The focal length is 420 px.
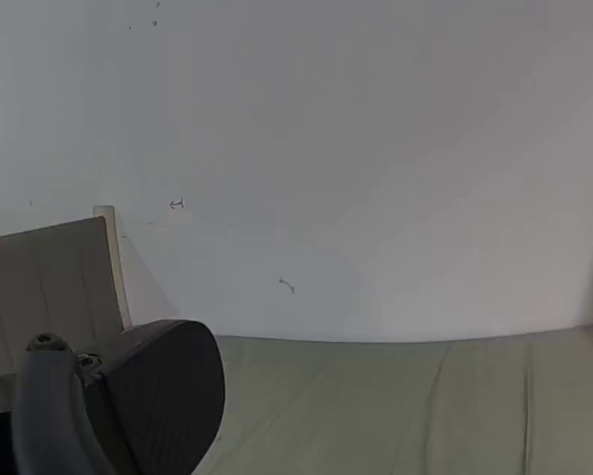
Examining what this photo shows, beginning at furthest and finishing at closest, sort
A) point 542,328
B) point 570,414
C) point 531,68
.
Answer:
point 542,328
point 531,68
point 570,414

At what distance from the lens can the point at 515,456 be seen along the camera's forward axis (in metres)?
0.607

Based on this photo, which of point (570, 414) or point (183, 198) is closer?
point (570, 414)

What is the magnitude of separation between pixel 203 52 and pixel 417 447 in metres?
1.122

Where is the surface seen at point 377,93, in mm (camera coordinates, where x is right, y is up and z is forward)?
(200, 370, 1034)

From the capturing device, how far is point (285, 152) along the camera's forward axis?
3.754ft

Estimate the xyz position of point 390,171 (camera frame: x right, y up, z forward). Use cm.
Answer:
(24.1, 16.9, 106.6)

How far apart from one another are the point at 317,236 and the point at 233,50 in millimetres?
570

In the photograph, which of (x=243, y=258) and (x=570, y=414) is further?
(x=243, y=258)

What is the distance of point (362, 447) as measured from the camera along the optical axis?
73.4 centimetres

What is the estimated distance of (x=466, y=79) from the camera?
953mm

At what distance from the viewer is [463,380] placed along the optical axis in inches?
34.93

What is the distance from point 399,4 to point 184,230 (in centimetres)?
89.9

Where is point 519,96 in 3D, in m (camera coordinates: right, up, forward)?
(0.558, 0.351, 0.917)

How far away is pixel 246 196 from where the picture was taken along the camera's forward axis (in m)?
1.207

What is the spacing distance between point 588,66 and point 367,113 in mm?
613

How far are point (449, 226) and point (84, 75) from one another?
1.281 meters

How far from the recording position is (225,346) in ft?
4.041

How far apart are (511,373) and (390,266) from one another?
0.419 meters

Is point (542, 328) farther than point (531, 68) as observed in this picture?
Yes

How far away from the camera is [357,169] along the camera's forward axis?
3.583ft

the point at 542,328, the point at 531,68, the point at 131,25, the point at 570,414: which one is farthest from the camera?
the point at 131,25

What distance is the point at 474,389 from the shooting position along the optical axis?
84.2 cm
